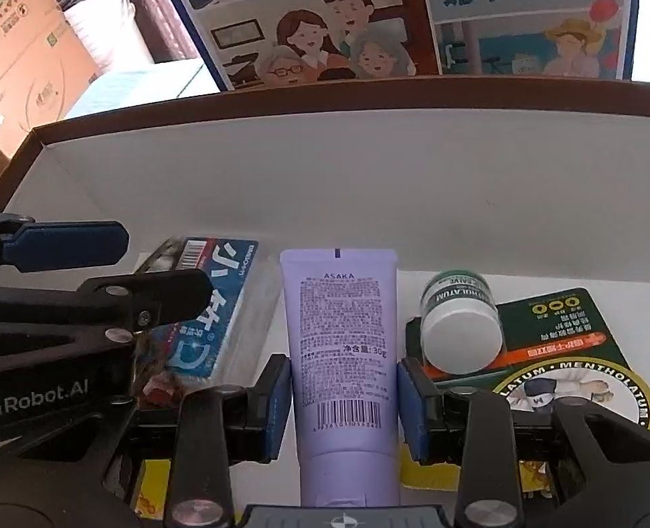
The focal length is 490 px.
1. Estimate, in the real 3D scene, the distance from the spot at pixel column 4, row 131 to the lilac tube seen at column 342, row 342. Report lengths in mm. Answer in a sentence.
A straight line from the spot at pixel column 4, row 131 to the lilac tube seen at column 342, row 342 would be 1049 mm long.
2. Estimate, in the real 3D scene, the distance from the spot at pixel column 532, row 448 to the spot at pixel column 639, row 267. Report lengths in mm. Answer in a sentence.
A straight line from the spot at pixel column 532, row 448 to the spot at pixel column 639, row 267 would be 159 mm long.
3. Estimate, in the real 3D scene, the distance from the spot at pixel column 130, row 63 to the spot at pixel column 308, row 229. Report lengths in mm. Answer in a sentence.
A straight line from the spot at pixel column 130, row 63 to the spot at pixel column 308, row 229 would be 1313 mm long.
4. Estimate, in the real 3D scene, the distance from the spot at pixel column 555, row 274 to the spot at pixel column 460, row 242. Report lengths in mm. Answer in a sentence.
A straight line from the spot at pixel column 555, row 274 to the spot at pixel column 460, row 242 would be 51 mm long.
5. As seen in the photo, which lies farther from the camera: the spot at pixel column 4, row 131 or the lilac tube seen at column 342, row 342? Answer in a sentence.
Of the spot at pixel column 4, row 131 and the lilac tube seen at column 342, row 342, the more distant from the viewpoint is the spot at pixel column 4, row 131.
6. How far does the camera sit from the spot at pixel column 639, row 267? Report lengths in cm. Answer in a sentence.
The camera sees the spot at pixel column 639, row 267 at a depth of 19.8 cm.
